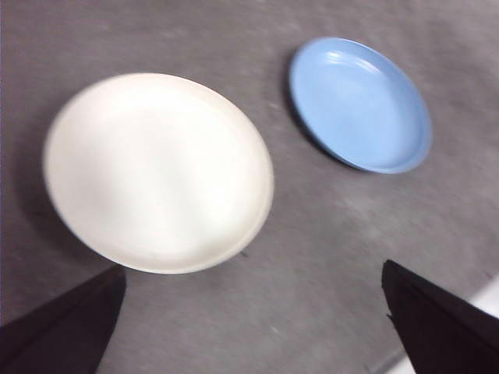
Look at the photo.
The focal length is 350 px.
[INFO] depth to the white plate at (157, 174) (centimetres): 34
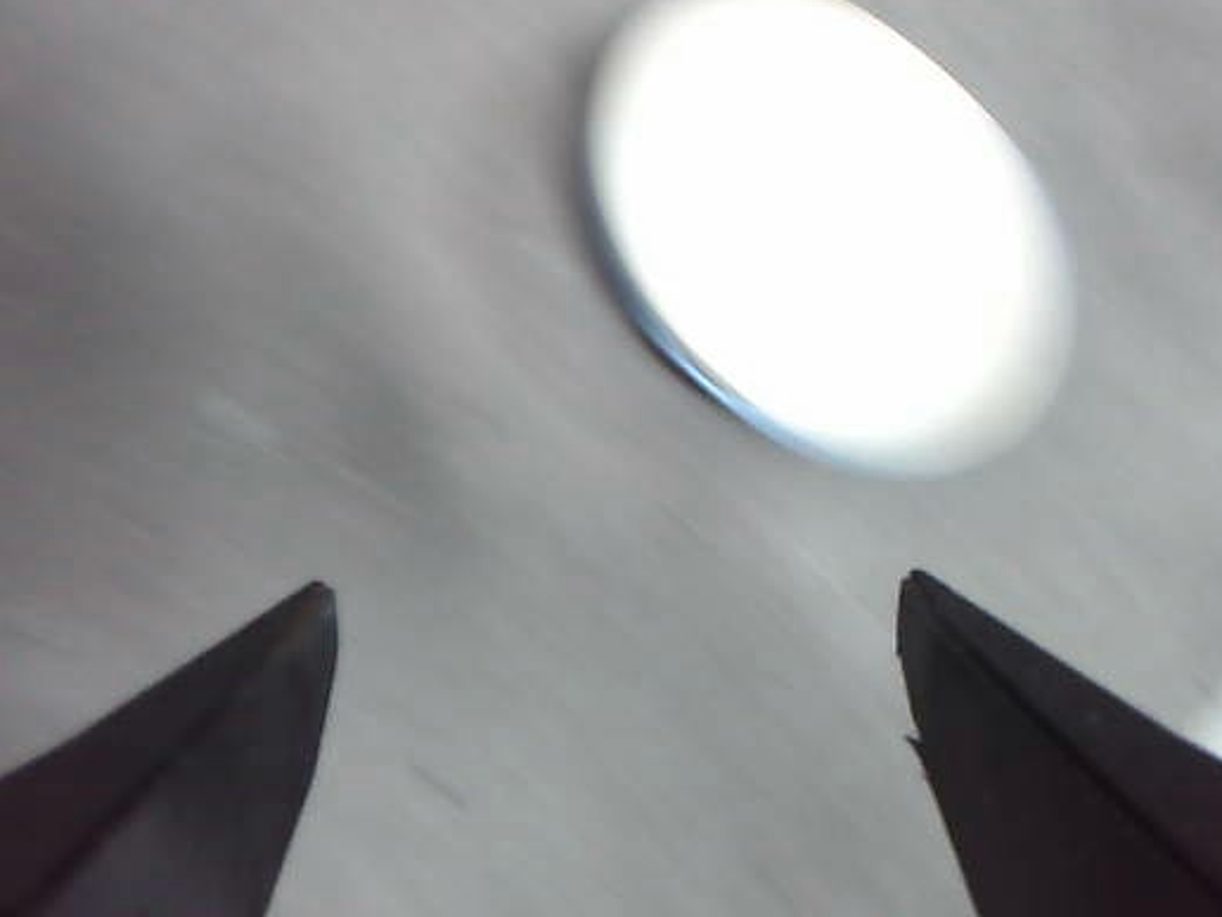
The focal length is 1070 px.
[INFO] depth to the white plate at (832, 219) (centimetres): 46
